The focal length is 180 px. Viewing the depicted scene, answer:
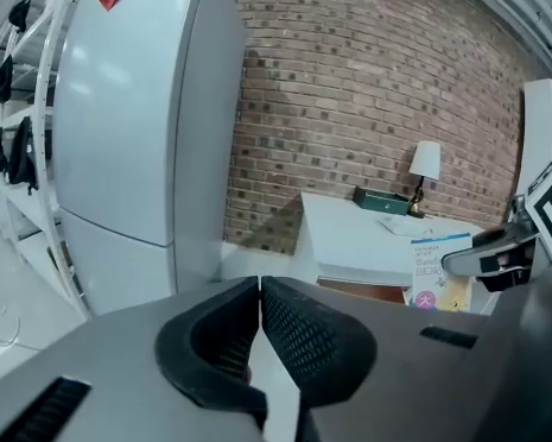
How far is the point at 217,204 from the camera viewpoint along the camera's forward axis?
0.847 metres

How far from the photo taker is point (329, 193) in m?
1.003

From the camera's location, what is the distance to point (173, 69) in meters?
0.257

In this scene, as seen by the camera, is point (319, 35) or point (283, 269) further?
point (283, 269)

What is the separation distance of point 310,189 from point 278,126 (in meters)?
0.395

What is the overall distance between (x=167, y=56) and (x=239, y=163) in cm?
72.4

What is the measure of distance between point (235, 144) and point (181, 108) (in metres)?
0.608

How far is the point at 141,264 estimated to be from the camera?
0.442 meters

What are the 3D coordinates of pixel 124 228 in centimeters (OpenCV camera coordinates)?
(-41.4, 3.6, 40.1)

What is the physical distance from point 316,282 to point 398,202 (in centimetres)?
67.0

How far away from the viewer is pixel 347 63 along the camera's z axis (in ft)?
2.369

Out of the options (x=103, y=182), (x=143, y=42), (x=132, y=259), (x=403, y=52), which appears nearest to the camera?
(x=143, y=42)

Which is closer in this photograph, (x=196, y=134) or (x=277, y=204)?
(x=196, y=134)

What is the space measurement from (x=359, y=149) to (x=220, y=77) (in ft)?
2.585

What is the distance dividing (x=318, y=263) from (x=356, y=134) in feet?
2.650

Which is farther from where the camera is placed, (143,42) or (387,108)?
(387,108)

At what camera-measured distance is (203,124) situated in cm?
48.0

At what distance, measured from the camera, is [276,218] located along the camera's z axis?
108.0 centimetres

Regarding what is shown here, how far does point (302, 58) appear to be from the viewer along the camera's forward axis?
2.384 feet

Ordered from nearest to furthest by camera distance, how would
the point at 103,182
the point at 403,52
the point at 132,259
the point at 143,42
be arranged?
the point at 143,42 → the point at 103,182 → the point at 132,259 → the point at 403,52

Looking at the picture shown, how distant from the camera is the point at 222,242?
3.786 feet

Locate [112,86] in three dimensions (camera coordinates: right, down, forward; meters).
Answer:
(-0.400, -0.313, 0.255)

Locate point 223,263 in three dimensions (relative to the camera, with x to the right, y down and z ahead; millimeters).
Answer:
(-353, 296, 1202)
